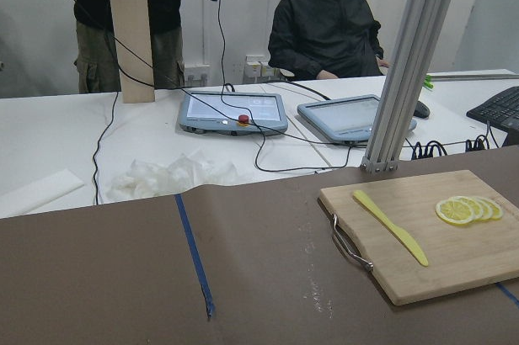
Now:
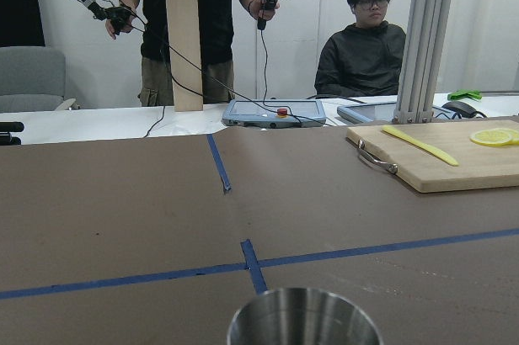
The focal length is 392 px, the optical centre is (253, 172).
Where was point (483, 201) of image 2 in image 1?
[450, 315]
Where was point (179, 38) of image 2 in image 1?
[126, 24]
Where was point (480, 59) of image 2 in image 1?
hidden
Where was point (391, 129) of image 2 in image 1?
[362, 195]
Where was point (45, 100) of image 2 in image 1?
out of view
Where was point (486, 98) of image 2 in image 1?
[437, 86]
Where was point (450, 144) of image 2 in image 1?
[418, 222]
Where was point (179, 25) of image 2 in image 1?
[124, 9]
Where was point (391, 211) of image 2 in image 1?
[371, 340]
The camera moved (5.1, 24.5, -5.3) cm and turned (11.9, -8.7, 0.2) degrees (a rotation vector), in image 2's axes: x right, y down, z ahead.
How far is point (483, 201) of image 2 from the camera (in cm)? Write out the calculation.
Match in image 1: (450, 315)
Lens distortion: small
Corrected for the turn = (450, 315) rotated by (-11.9, 8.7, -0.2) degrees = (562, 437)
Disparity in y = 437 - 201 = 236 px
Pixels from centre = 437 - 172 = 265 px
Depth = (focal length * move down - pixels from centre * move ahead) / disparity = (392 * 24.5 - 265 * (-5.3)) / 236 = (9604 - (-1404.5)) / 236 = 11008.5 / 236 = 46.6 cm
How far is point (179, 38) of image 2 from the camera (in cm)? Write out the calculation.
Match in image 1: (126, 24)
Lens distortion: small
Corrected for the turn = (126, 24) rotated by (-11.9, 8.7, -0.2) degrees = (194, 115)
Disparity in y = 115 - 38 = 77 px
Pixels from centre = 115 - 172 = -57 px
Depth = (focal length * move down - pixels from centre * move ahead) / disparity = (392 * 24.5 - (-57) * (-5.3)) / 77 = (9604 - 302.1) / 77 = 9301.9 / 77 = 120.8 cm
